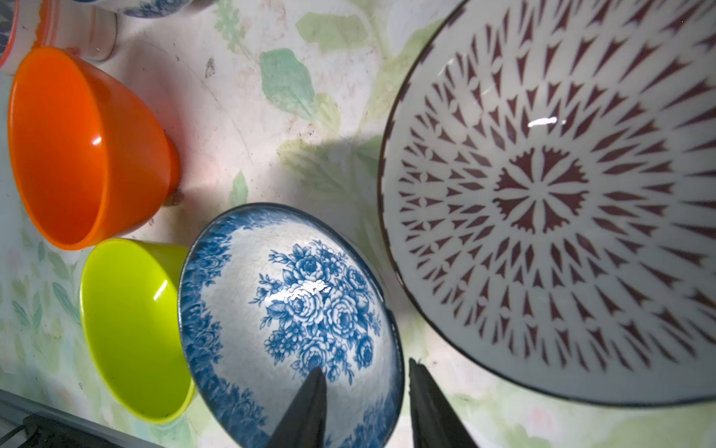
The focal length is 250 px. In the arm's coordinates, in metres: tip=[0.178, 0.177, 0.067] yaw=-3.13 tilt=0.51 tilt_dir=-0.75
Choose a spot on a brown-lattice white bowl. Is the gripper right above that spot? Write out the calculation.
Brown-lattice white bowl: at (561, 193)
Going straight down, the gripper lands at: (400, 311)
Offset right in the image ≈ 0.070 m
Offset up in the image ≈ 0.065 m
Image right, in the arm's axes = (cos(yaw), sin(yaw)) = (cos(-3.13), sin(-3.13)) = (-1.000, -0.012)
Image up, in the arm's axes = (-sin(yaw), cos(yaw)) = (0.012, -1.000)
Move = offset right * image right + offset up * image up = 0.070 * (-1.000, -0.012) + 0.065 * (0.012, -1.000) = (-0.069, -0.066) m
New position = tip + move = (0.178, 0.177) + (-0.069, -0.066) = (0.109, 0.111) m
Length of the move = sqrt((-0.069)^2 + (-0.066)^2) = 0.095 m
Lined up (within 0.02 m)? 0.095 >= 0.02, so no
